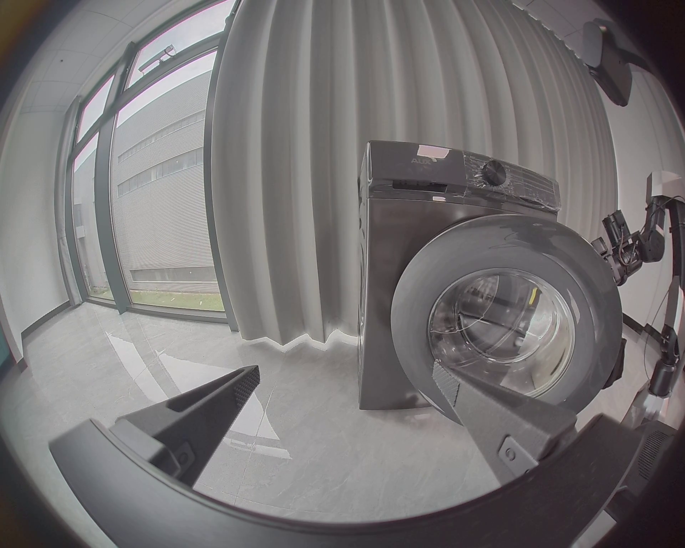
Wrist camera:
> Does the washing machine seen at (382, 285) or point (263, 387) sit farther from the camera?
point (263, 387)
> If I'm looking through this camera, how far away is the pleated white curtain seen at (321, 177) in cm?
around 72.0 cm
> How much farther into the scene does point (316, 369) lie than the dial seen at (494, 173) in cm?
around 50.5 cm
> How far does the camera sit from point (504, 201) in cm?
around 33.5 cm
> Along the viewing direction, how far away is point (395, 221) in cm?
around 37.8 cm
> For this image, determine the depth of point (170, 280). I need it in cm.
around 121.9 cm
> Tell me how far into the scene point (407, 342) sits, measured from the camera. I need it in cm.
around 43.6 cm
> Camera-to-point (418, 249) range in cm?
around 39.4 cm
